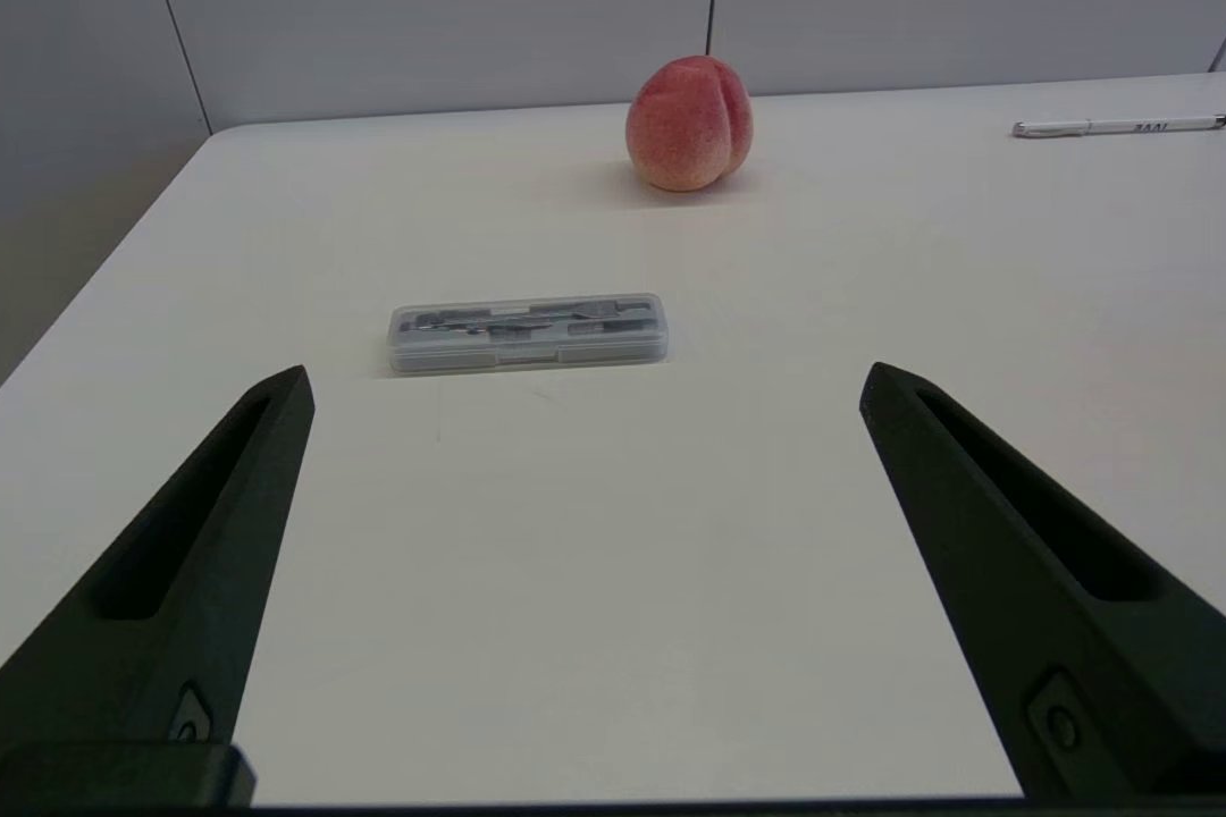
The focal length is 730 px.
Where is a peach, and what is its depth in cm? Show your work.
Pixel: (690, 115)
Opposite edges: (629, 153), (746, 95)
Size in pixels = √((746 − 629)² + (153 − 95)²) = 131 px
Actual size ≈ 7.4 cm
Distance from the camera = focal length × actual size / size in pixels = 730 × 7.4 / 131 = 41.2 cm
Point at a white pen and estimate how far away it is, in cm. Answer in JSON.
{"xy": [1184, 123], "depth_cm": 49.9}
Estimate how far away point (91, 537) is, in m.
0.267
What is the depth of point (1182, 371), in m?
0.309
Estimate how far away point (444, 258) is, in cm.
41.1
